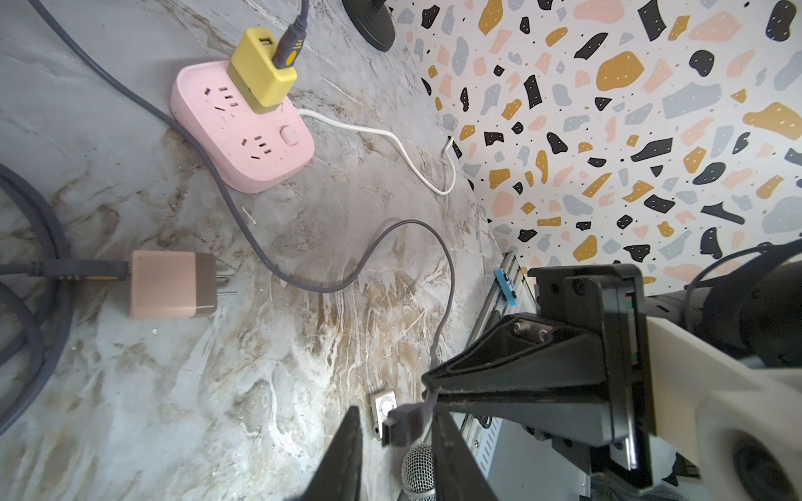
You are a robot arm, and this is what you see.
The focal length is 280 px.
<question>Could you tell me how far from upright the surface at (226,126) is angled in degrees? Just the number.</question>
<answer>87</answer>
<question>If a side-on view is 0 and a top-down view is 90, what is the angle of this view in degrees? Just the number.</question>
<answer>39</answer>
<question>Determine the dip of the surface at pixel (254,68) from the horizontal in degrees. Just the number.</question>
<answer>87</answer>
